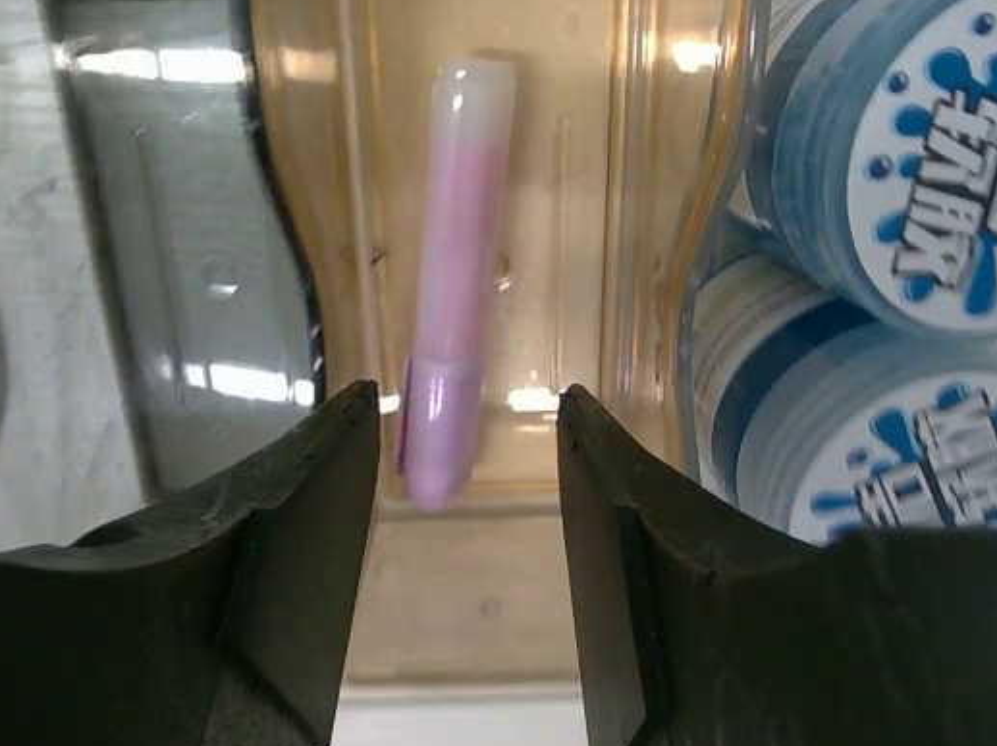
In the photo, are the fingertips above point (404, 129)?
no

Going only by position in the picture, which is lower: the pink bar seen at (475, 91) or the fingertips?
the fingertips

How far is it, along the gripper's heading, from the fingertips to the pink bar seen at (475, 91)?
0.070m

